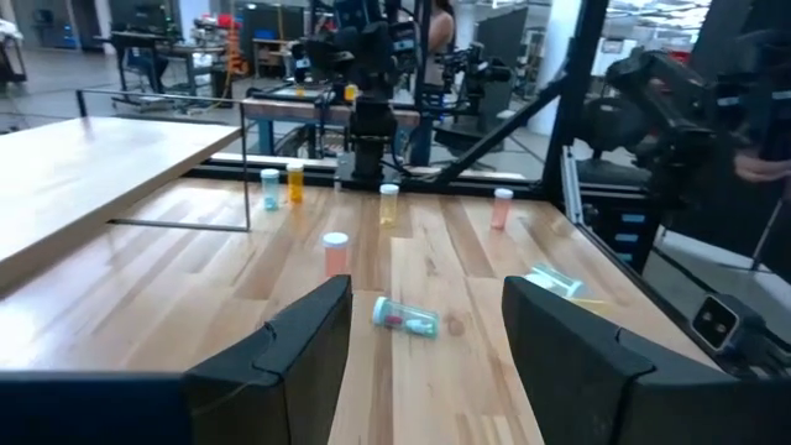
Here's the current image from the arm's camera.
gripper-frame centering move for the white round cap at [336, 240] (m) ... left: 0.08 / down: 0.11
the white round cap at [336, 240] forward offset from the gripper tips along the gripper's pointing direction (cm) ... 31
